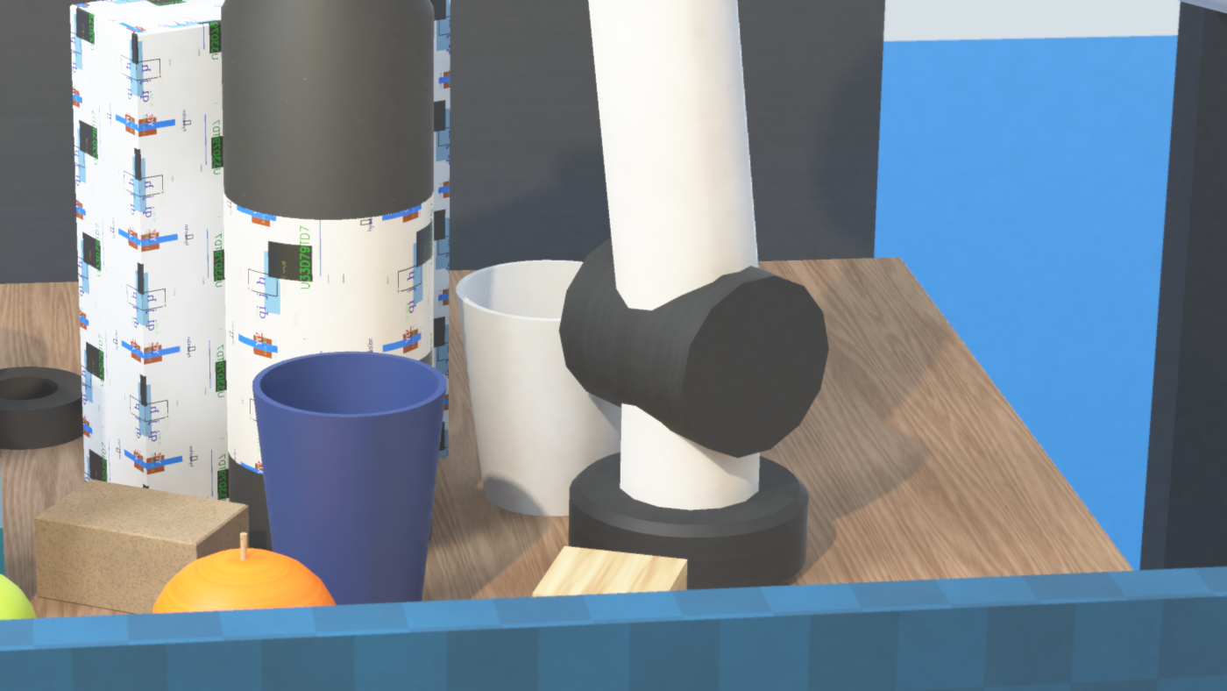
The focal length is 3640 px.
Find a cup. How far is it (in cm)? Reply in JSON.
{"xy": [528, 388], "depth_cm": 157.3}
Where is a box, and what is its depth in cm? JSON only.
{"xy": [127, 543], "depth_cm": 147.9}
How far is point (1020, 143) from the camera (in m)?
5.652
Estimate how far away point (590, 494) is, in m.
1.531
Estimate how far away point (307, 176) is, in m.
1.480
